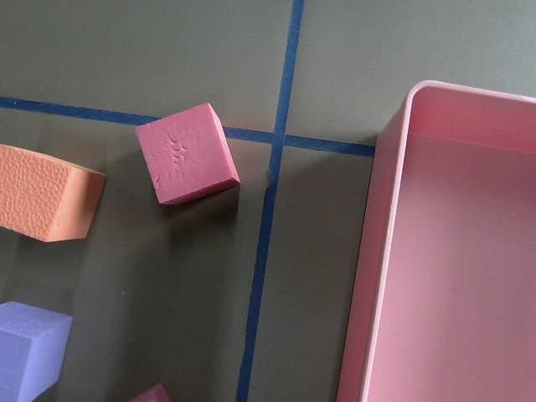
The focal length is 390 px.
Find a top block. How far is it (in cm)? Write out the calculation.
Pixel: (48, 194)
Endpoints: (29, 235), (54, 157)
Span in pixels = sqrt((54 - 29)^2 + (235 - 157)^2) = 82 px
True span ≈ 6.2 cm
Depth = focal length * true span / span in pixels = 390 * 6.2 / 82 = 29.5 cm
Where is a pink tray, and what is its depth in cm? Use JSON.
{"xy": [441, 326], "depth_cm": 34.2}
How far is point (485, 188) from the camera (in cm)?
34.5
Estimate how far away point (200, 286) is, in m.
0.35
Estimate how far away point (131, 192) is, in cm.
35.3
